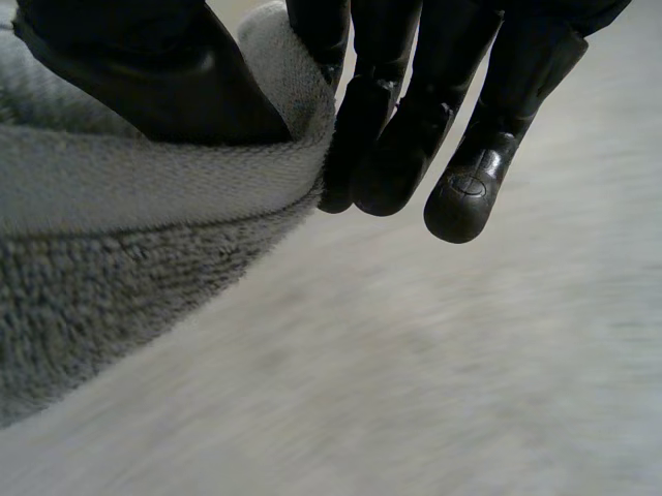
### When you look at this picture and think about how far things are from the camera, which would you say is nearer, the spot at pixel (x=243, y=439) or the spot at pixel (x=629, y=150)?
spot at pixel (x=243, y=439)

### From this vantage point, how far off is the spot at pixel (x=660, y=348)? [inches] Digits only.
23.5

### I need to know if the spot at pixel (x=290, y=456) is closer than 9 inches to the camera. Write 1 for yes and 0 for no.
0

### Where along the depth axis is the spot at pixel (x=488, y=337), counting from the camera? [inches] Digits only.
22.5

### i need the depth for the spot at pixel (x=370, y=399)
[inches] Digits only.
20.7

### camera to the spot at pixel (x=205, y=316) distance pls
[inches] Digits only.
21.3

